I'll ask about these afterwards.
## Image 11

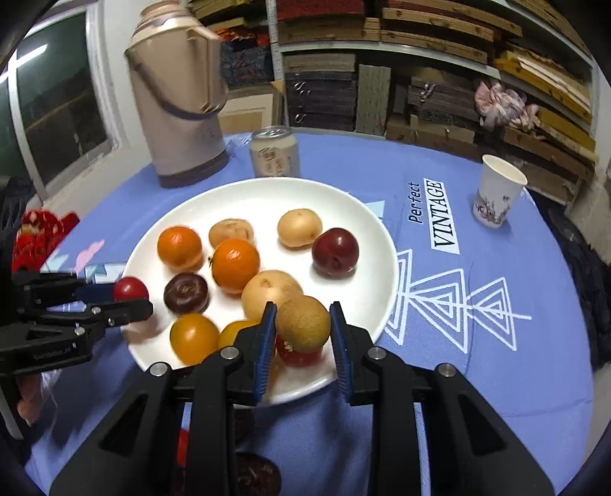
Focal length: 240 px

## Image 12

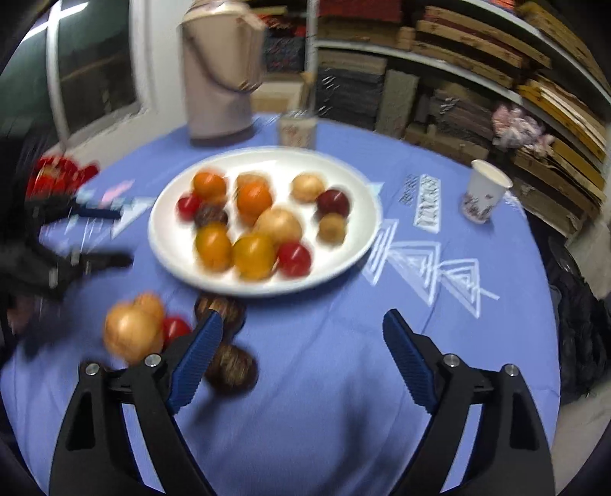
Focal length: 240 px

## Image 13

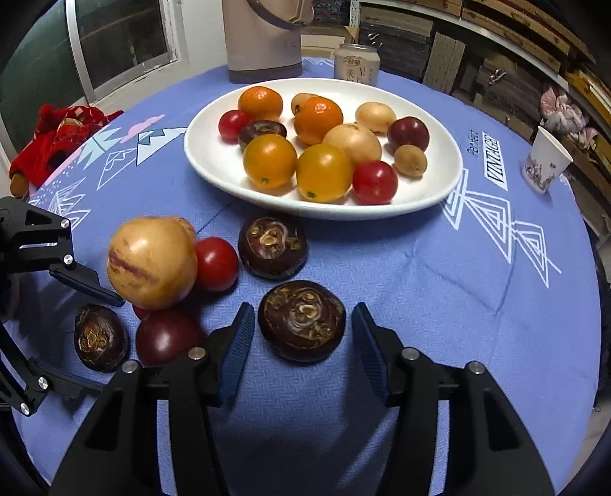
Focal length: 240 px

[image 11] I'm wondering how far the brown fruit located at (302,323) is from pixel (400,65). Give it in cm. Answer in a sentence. Measured point to point, pixel (400,65) and the brown fruit located at (302,323) are 128.2 cm apart.
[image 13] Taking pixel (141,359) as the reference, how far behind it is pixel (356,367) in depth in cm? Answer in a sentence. Along the optical axis, pixel (356,367) is offset behind pixel (141,359) by 2.4 cm.
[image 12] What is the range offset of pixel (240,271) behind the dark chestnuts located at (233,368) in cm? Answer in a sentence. Relative to the camera, pixel (240,271) is deeper than the dark chestnuts located at (233,368) by 5.0 cm.
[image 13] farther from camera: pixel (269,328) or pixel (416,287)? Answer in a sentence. Between pixel (269,328) and pixel (416,287), the object deeper in the scene is pixel (416,287).
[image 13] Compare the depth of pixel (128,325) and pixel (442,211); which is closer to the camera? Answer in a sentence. Of pixel (128,325) and pixel (442,211), the camera is closer to pixel (128,325).
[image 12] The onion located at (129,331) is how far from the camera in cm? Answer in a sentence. The camera is separated from the onion located at (129,331) by 10.9 cm.
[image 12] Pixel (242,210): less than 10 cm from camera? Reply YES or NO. NO
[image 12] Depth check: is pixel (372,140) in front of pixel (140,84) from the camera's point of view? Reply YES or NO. YES
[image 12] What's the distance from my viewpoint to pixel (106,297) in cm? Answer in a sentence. Relative to the camera, pixel (106,297) sits at a depth of 18.4 cm.
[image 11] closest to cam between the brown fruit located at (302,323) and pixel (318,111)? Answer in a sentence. In the depth comparison of the brown fruit located at (302,323) and pixel (318,111), the closer one is the brown fruit located at (302,323).
